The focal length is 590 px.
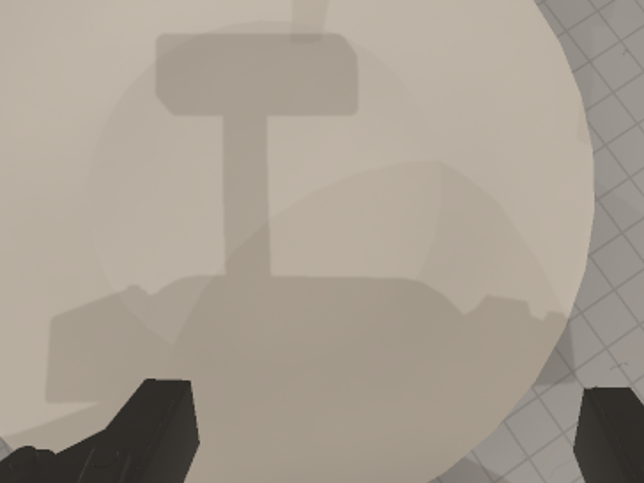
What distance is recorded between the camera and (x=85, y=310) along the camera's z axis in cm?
20.9

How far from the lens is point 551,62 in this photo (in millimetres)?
187

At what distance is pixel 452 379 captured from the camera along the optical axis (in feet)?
0.60

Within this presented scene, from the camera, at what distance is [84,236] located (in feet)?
0.71

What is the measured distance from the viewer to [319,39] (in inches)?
8.54

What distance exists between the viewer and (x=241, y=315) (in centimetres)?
20.7

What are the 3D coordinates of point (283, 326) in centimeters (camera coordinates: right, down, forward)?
(-1.3, 2.9, 20.5)

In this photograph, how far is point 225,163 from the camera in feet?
0.70

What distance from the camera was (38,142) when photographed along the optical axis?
0.22 meters
